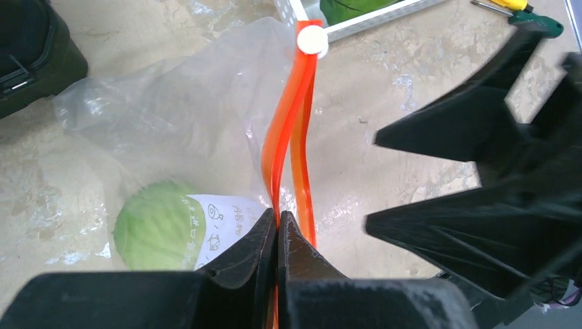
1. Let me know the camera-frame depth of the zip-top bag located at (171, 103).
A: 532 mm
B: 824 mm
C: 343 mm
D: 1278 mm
C
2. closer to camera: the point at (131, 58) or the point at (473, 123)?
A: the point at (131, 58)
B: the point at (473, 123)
B
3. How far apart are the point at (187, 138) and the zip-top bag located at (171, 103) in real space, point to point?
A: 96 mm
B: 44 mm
B
